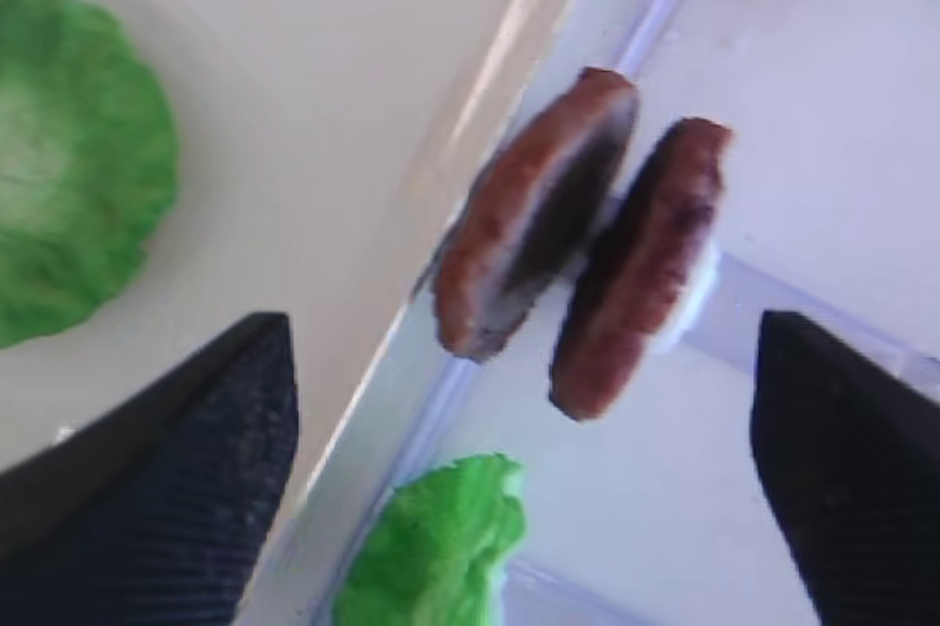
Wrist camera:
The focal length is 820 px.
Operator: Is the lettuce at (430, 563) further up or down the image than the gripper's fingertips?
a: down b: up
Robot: a: down
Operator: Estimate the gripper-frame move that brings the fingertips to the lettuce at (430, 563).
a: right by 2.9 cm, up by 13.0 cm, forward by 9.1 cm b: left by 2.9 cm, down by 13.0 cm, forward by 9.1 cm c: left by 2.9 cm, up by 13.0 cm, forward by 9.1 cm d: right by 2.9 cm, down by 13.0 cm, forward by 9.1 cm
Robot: b: left by 2.9 cm, down by 13.0 cm, forward by 9.1 cm
